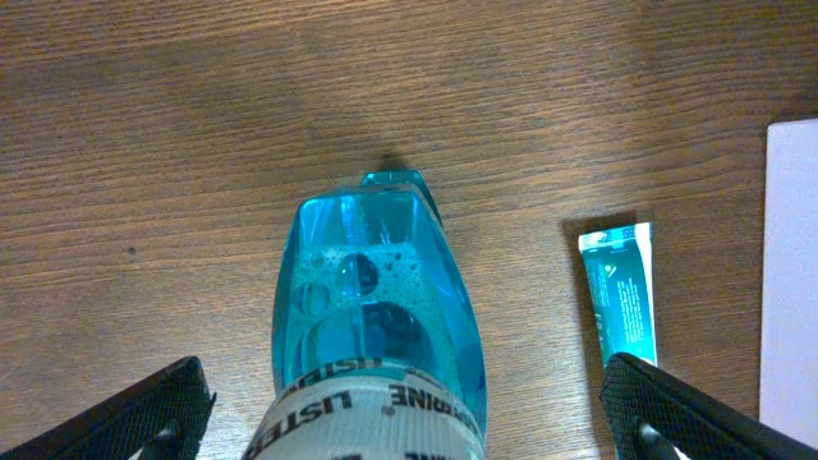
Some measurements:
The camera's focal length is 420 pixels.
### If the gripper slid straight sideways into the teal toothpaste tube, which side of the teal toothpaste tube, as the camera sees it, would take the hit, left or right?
left

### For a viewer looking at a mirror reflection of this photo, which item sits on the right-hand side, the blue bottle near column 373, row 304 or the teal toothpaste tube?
the blue bottle

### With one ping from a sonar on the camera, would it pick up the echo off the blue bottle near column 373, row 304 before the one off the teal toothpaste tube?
yes

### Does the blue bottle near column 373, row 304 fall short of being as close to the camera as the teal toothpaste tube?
no

